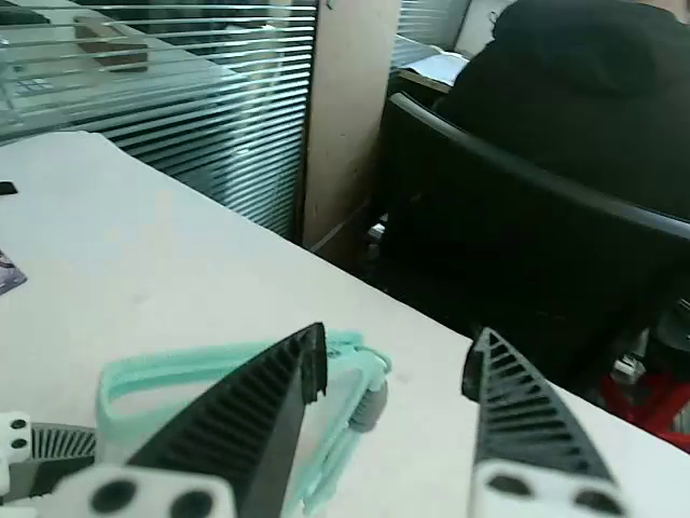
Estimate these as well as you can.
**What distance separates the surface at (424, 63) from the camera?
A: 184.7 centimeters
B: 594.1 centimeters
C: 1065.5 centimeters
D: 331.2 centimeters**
A

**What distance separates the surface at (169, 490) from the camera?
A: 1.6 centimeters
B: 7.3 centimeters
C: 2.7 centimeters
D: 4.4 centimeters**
B

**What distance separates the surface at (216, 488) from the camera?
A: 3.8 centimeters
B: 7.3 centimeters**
B

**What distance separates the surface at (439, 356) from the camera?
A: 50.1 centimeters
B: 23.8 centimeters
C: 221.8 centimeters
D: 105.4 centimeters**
A

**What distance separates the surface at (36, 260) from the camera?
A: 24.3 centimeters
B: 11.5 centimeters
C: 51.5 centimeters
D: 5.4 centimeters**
C

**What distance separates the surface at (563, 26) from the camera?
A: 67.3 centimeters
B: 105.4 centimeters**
A

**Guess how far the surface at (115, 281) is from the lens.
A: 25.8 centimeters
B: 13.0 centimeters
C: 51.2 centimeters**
C

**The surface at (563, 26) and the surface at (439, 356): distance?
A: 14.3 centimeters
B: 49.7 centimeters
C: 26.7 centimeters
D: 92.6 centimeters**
B

